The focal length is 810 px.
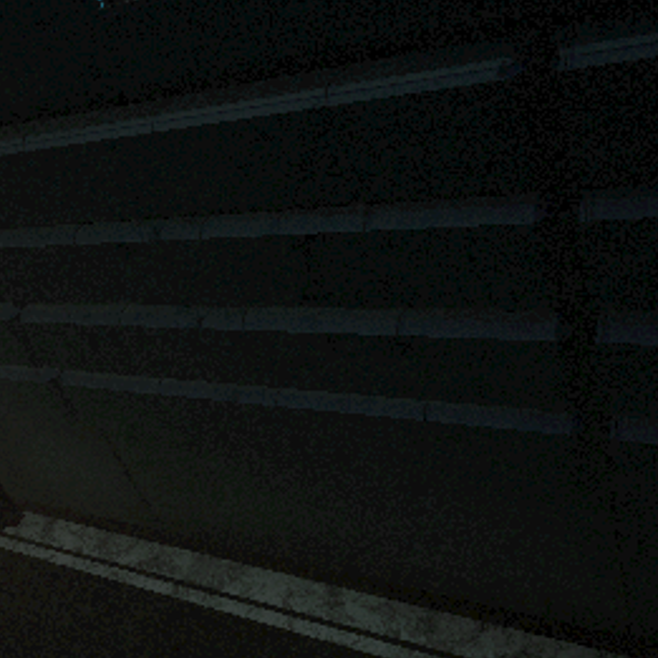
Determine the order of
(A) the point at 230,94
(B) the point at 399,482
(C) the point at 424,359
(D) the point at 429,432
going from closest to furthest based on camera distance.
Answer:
1. (A) the point at 230,94
2. (C) the point at 424,359
3. (D) the point at 429,432
4. (B) the point at 399,482

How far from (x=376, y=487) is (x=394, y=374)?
194 cm

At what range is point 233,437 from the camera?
8.27 metres

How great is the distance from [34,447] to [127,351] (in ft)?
12.9

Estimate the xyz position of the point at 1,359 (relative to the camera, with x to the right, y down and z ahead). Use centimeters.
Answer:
(-393, 37, 935)

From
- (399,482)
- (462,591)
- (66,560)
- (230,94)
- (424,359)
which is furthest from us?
(66,560)

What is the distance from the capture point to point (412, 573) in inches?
350

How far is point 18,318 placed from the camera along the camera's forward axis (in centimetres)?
884

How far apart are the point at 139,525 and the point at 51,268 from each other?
485 centimetres

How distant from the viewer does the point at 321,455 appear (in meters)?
7.80

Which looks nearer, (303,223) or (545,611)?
(303,223)

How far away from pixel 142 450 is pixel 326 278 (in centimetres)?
455

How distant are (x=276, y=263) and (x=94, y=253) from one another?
6.41 ft

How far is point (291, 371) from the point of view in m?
7.18

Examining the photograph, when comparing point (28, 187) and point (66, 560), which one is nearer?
point (28, 187)

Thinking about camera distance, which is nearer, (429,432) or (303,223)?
(303,223)

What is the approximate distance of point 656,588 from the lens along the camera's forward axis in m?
7.30

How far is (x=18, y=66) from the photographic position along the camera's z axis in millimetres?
6503

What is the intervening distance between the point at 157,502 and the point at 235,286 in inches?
190

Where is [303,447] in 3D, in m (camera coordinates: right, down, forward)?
(-0.26, 1.17, 7.85)

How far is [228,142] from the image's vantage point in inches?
229

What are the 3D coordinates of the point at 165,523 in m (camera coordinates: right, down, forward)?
(-2.25, 2.68, 10.78)

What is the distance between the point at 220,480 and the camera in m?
9.38
